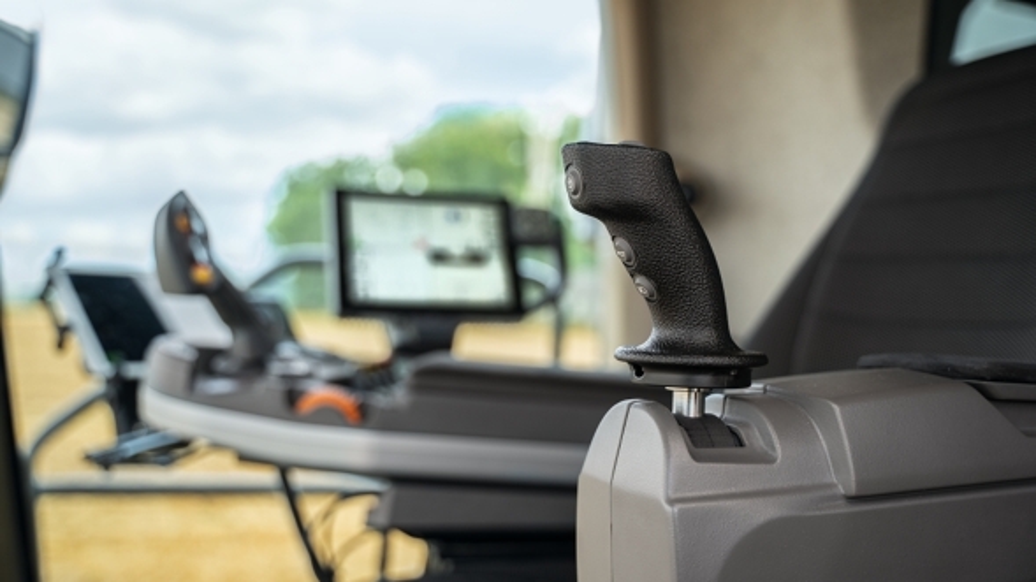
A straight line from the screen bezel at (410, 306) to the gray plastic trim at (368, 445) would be 2 feet long.
